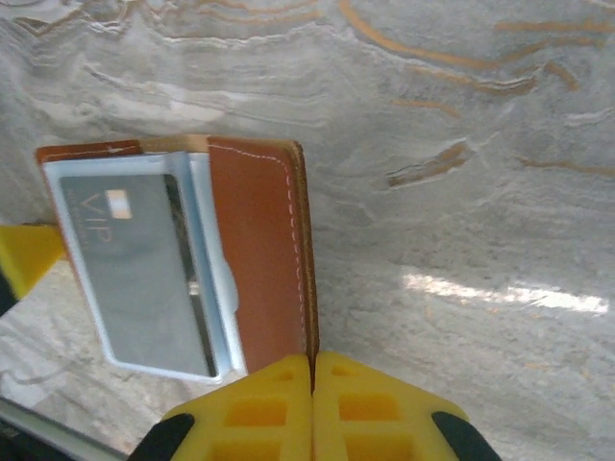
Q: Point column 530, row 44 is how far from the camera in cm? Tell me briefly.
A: I'd estimate 8.4 cm.
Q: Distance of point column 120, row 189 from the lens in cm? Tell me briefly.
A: Somewhere near 13.3 cm.
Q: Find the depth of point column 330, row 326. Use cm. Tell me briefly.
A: It's roughly 13.9 cm from the lens.
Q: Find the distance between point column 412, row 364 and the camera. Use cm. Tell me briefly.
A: Looks like 12.8 cm.
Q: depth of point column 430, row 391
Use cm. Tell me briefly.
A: About 12.9 cm from the camera.
